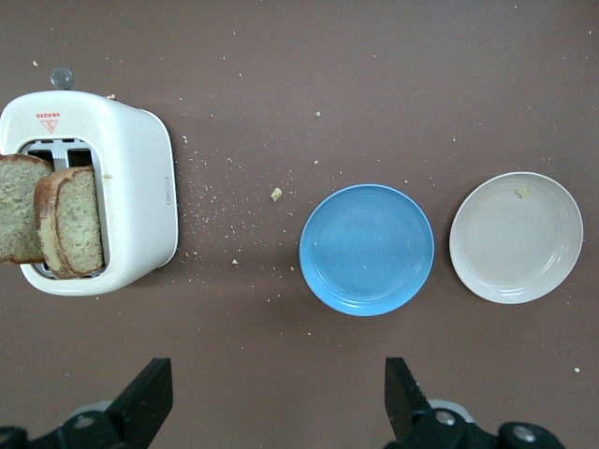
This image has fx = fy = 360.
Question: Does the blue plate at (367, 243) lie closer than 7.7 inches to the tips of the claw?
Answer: no

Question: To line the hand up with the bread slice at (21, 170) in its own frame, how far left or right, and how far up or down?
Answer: 0.27 metres to the left / 0.10 metres up

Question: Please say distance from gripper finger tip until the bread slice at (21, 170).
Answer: 0.35 metres

